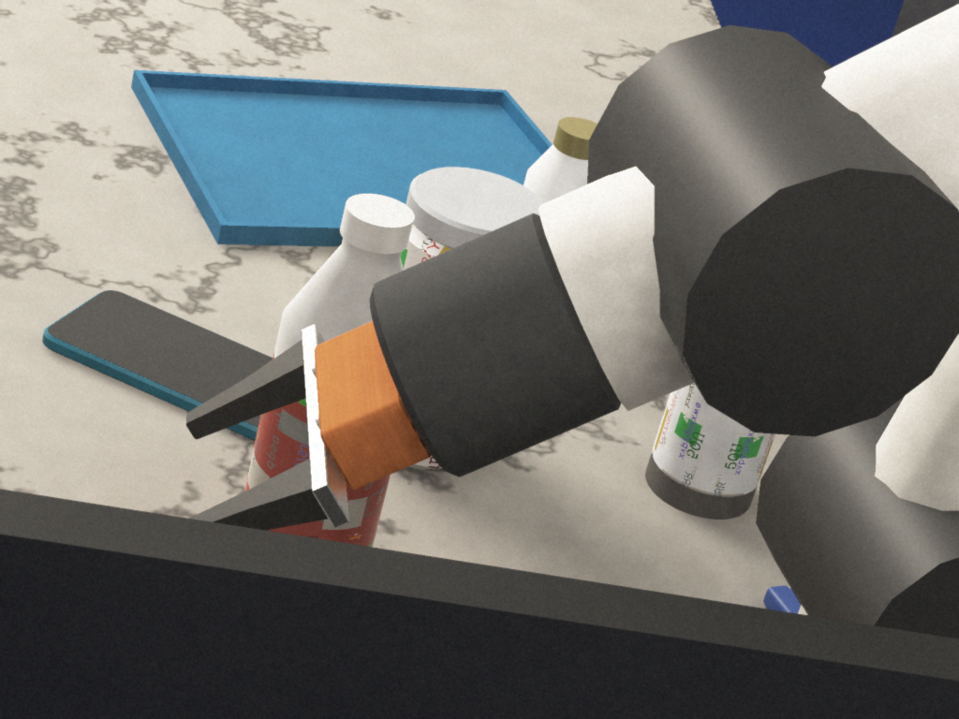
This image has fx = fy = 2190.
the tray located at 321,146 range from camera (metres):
1.4
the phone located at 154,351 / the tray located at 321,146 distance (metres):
0.3
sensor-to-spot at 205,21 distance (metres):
1.6
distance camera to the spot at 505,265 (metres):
0.7
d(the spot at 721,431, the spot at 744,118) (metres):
0.4
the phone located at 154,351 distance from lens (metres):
1.2
